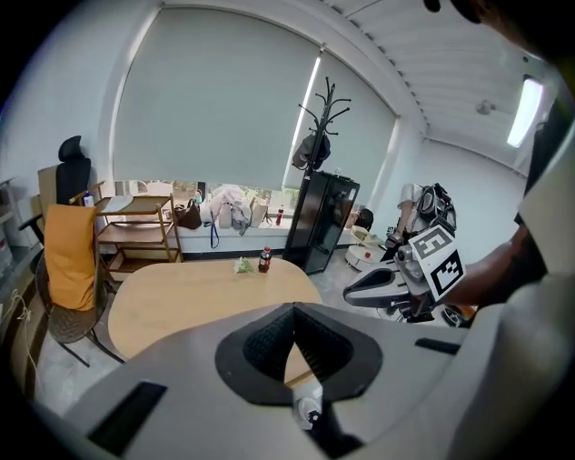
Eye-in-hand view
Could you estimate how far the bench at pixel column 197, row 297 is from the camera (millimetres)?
about 499 mm
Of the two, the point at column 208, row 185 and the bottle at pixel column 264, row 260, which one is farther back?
the point at column 208, row 185
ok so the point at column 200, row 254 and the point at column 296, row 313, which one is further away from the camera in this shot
the point at column 200, row 254
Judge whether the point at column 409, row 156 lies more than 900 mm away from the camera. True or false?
true
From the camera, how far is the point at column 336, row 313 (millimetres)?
about 86 mm
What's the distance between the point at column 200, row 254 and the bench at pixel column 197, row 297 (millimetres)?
about 867 mm
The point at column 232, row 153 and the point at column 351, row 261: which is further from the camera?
the point at column 351, row 261
